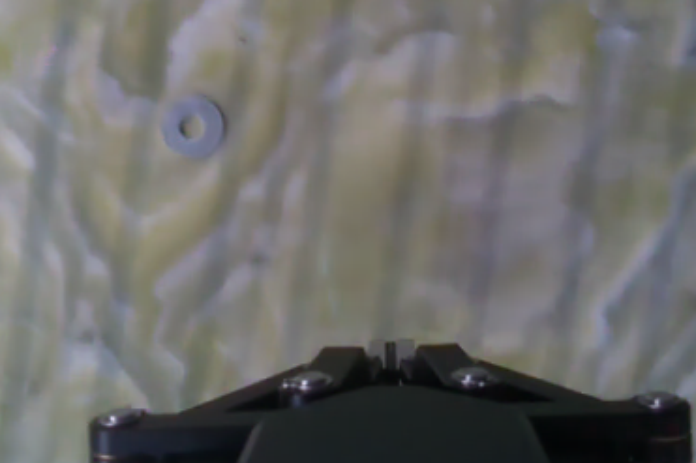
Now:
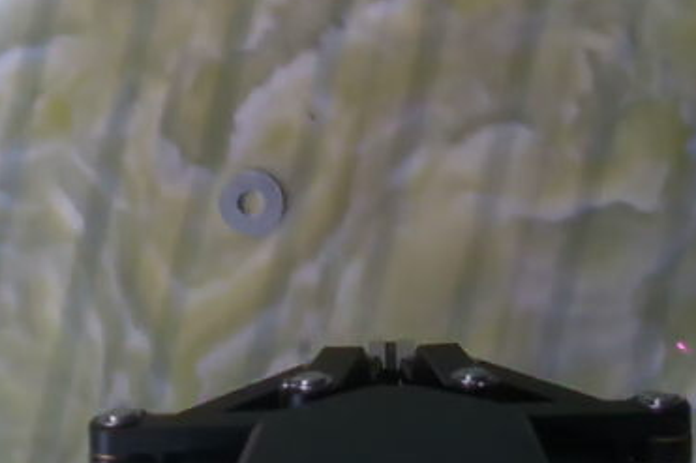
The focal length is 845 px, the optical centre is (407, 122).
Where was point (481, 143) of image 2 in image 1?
[406, 52]
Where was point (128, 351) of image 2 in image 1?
[88, 279]
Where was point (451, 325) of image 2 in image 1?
[393, 228]
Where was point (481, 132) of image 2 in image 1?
[405, 42]
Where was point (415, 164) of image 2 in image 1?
[345, 77]
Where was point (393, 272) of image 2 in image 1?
[333, 182]
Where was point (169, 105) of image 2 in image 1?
[106, 41]
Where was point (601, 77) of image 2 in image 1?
out of view
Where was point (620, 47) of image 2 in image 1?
out of view
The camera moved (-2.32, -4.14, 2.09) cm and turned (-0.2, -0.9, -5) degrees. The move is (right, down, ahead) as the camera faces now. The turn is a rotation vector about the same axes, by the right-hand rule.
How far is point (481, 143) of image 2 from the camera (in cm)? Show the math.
Match in image 1: (406, 52)
Lens distortion: small
With the camera's turn undone = (406, 52) rotated by (0.2, 0.9, 5) degrees = (425, 50)
Parallax in y = 50 - 143 = -93 px
Pixels from centre = 50 - 122 = -72 px
Depth = (focal length × move down - pixels from centre × move ahead) / parallax = (845 × (-4.14) - (-72) × 2.09) / (-93) = (-3498.3 - (-150.48)) / (-93) = -3347.82 / (-93) = 36.0 cm
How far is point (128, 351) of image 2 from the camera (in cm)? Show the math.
Match in image 1: (88, 279)
Lens distortion: small
With the camera's turn undone = (88, 279) rotated by (0.2, 0.9, 5) degrees = (91, 247)
Parallax in y = 247 - 351 = -104 px
Pixels from centre = 247 - 122 = 125 px
Depth = (focal length × move down - pixels from centre × move ahead) / parallax = (845 × (-4.14) - 125 × 2.09) / (-104) = (-3498.3 - 261.25) / (-104) = -3759.55 / (-104) = 36.1 cm
